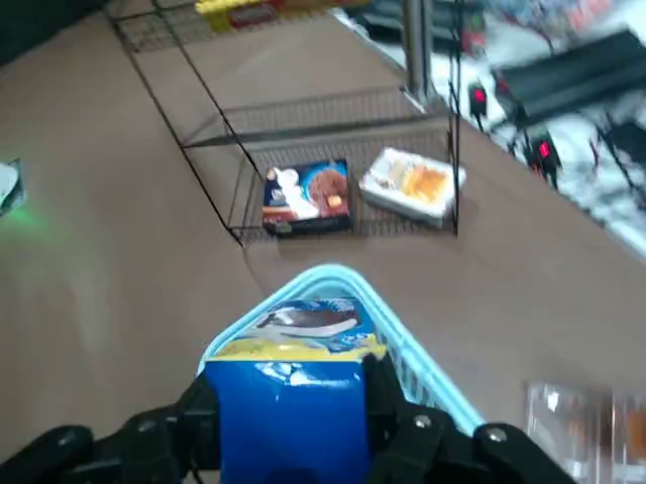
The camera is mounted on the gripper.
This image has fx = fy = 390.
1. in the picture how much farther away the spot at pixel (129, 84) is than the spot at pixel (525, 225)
0.555 m
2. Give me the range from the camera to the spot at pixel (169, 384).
0.647 m
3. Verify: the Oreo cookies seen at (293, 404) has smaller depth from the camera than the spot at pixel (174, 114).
yes
